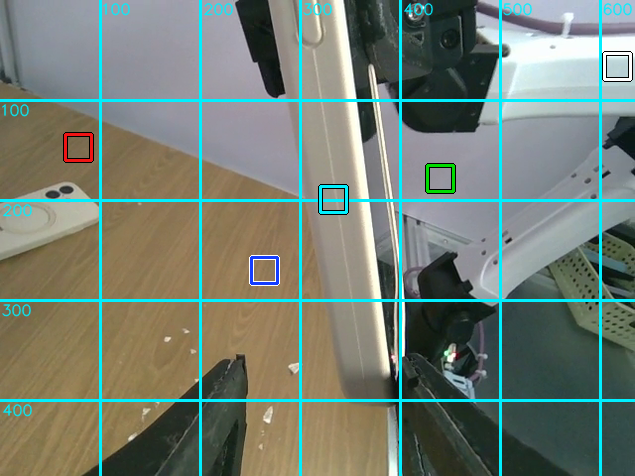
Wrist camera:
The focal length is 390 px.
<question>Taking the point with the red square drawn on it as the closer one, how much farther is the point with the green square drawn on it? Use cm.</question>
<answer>13.9</answer>
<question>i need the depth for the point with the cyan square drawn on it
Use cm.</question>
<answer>7.6</answer>
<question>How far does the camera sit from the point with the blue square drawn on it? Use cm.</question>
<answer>55.5</answer>
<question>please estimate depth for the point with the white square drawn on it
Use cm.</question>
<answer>26.9</answer>
